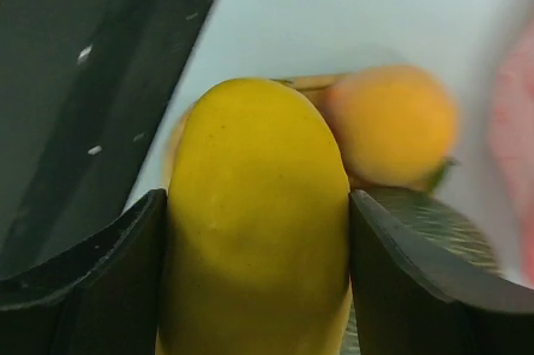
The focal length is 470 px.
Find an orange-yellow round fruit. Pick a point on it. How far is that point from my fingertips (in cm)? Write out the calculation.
Where the fingertips would meet: pixel (259, 197), depth ≈ 14.9 cm
Orange-yellow round fruit: pixel (391, 114), depth ≈ 26.8 cm
Forward = object depth - fingertip depth = 26.8 - 14.9 = 11.9 cm
Right of the fingertips ≈ 7.5 cm
Down from the fingertips ≈ -3.4 cm
Distance = √(forward² + right² + down²) = √(11.9² + 7.5² + (-3.4)²) = 14.5 cm
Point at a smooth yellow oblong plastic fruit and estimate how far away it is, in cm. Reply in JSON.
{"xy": [255, 285], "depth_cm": 11.4}
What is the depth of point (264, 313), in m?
0.114
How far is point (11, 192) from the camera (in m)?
0.291
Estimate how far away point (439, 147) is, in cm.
26.7
